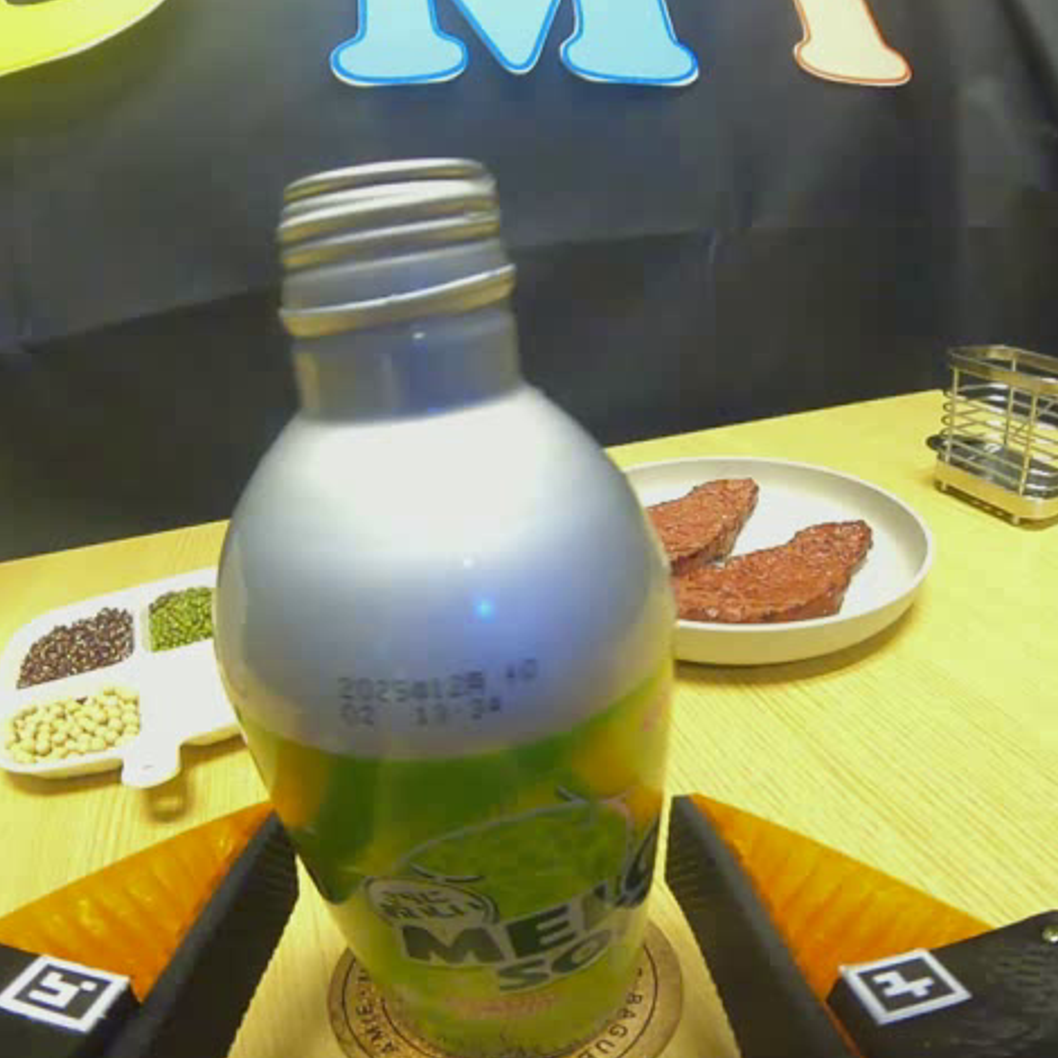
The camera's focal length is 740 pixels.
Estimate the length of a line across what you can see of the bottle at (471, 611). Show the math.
Actual size ≈ 5.8 cm
Opposite edges: (217, 611), (671, 611)
Apparent size = 671 − 217 = 454 px
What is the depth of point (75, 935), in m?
0.081
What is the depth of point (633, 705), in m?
0.089
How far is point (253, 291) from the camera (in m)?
0.504
